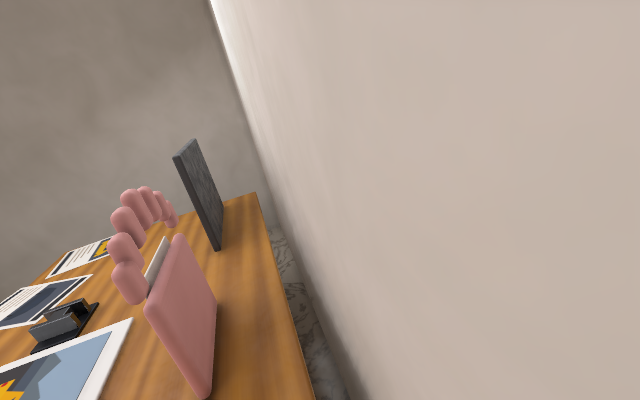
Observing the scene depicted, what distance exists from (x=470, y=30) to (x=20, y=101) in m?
3.069

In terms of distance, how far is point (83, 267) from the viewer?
1.351 meters

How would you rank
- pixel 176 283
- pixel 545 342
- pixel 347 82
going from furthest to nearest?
pixel 176 283 > pixel 347 82 > pixel 545 342

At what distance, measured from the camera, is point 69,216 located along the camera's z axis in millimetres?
2374

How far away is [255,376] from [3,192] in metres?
2.875

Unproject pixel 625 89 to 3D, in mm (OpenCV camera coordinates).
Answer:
(64, -23, 58)

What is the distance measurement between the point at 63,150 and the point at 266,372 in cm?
262.9

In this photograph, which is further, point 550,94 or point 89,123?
point 89,123

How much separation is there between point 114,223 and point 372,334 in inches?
18.50

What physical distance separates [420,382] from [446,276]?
0.517 ft

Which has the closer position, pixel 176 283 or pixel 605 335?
pixel 605 335

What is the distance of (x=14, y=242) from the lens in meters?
2.317

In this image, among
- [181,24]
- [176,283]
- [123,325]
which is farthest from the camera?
[181,24]

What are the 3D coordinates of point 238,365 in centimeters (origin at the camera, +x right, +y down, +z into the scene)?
(-19.3, 39.1, 65.3)

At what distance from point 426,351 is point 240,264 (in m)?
0.934

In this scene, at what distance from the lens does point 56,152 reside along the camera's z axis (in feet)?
7.235

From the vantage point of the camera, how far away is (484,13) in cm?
8.2

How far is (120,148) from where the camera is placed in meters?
2.324

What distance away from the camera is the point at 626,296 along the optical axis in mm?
70

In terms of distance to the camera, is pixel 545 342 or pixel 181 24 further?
pixel 181 24

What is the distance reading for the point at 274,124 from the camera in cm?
63.7

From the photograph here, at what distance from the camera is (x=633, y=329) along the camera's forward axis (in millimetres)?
71

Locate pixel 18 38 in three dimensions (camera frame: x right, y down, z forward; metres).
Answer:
(-2.114, -1.133, 1.935)
